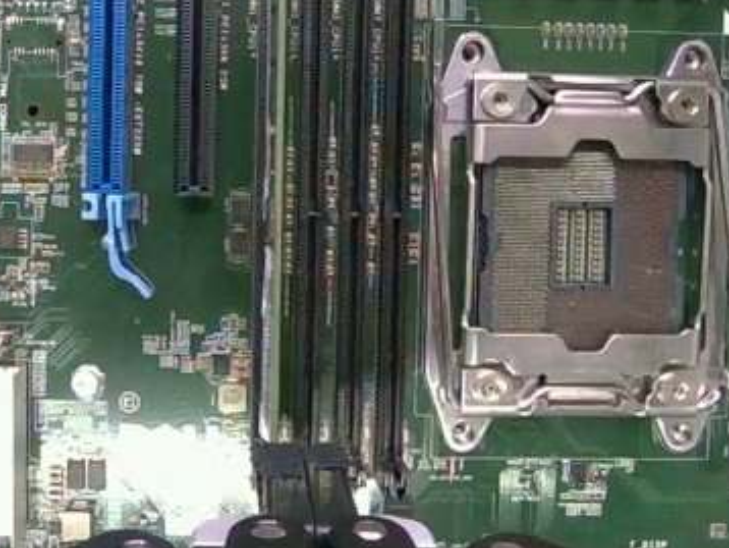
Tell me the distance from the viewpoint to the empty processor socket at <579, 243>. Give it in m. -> Roughly 0.206 m
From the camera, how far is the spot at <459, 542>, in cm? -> Roughly 21.2 cm
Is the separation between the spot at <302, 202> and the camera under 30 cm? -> Yes
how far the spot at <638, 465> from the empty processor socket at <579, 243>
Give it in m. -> Roughly 0.060 m
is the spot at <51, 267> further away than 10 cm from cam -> Yes
